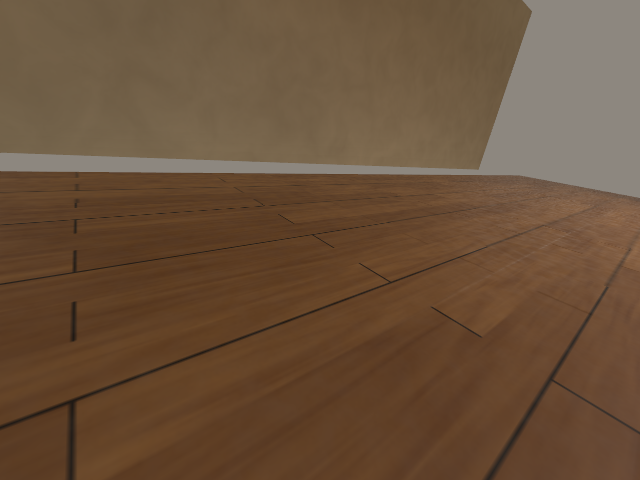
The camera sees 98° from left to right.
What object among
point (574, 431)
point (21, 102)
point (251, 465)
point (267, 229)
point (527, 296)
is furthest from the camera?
point (21, 102)

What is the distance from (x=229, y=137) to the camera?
8.624ft

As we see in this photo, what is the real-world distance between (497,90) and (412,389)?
6.64m

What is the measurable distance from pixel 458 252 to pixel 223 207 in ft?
3.60

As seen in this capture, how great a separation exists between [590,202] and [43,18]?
5313 millimetres

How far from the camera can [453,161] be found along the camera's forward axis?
533.5 cm

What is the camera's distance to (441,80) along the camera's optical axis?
4.22 metres

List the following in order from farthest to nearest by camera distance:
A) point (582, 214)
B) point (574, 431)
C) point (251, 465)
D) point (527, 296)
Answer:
point (582, 214)
point (527, 296)
point (574, 431)
point (251, 465)

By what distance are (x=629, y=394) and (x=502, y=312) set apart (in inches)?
10.80

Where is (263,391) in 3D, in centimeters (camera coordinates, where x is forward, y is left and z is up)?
(46.6, 9.5, -25.4)

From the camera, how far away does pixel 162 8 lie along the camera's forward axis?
6.587 feet

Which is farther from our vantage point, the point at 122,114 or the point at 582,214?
the point at 582,214

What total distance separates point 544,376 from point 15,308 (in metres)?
1.10

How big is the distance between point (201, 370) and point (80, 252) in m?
0.60

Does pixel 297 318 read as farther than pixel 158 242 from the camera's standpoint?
No

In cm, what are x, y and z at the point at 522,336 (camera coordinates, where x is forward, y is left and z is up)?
(70.0, -51.1, -24.4)

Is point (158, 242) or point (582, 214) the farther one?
point (582, 214)

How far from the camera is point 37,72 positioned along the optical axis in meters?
1.76

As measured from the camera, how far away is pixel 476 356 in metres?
0.61

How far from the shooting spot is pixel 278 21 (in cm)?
251.3

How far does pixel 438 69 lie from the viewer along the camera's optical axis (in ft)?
13.40

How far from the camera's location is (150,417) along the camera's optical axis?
40.4cm

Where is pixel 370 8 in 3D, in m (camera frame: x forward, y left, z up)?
(3.032, -0.552, 2.531)
